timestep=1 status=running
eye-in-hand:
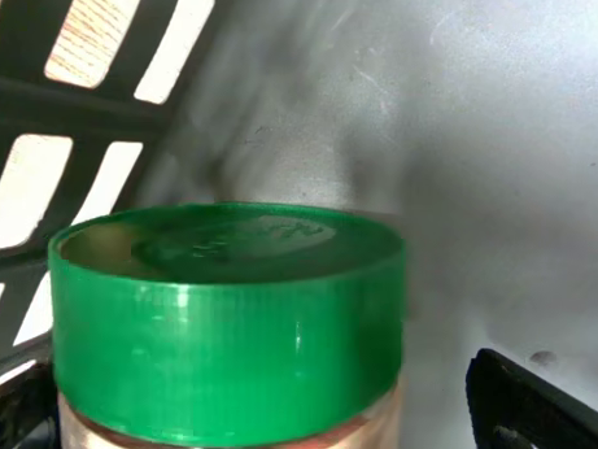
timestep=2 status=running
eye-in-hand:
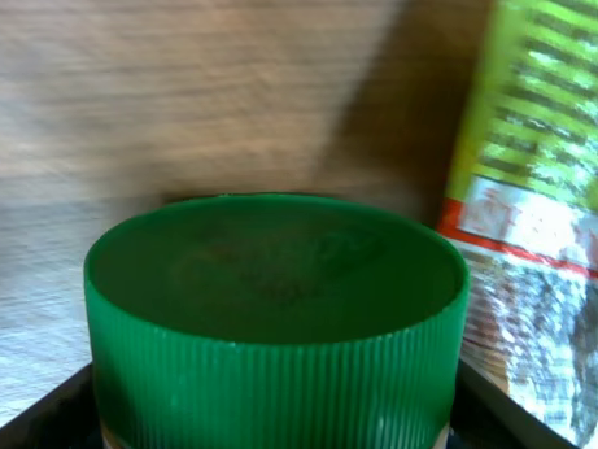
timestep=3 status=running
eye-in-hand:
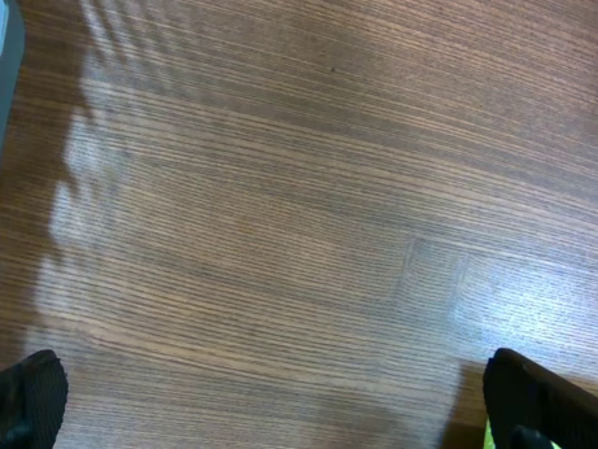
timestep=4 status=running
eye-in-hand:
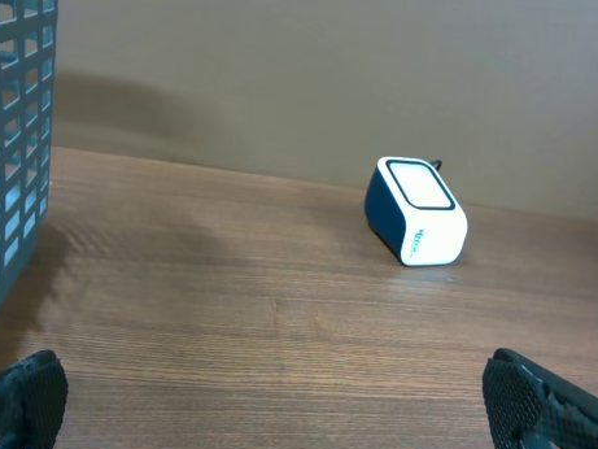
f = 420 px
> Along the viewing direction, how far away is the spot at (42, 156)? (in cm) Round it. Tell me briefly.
Depth: 33 centimetres.
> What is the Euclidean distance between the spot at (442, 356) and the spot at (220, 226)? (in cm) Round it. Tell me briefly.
Just about 26 centimetres.
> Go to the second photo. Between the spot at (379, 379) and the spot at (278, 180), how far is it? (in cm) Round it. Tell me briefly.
Around 6 centimetres.
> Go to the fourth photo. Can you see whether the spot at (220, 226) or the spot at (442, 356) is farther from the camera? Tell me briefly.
The spot at (220, 226) is the farther one.
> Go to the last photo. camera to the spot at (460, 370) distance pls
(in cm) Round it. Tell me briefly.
Estimated at 36 centimetres.
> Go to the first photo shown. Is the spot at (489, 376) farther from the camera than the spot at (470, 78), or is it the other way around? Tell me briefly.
The spot at (470, 78) is the farther one.
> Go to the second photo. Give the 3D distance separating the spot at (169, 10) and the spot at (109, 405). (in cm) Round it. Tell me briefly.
That's roughly 8 centimetres.
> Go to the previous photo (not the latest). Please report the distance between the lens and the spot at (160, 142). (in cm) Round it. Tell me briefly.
About 21 centimetres.
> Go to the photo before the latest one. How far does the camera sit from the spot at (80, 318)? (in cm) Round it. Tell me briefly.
The depth is 21 centimetres.
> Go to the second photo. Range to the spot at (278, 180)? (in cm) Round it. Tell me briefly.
Roughly 11 centimetres.
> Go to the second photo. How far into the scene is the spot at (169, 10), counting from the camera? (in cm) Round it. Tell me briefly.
Its depth is about 9 centimetres.
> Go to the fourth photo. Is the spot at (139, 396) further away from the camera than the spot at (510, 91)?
No.
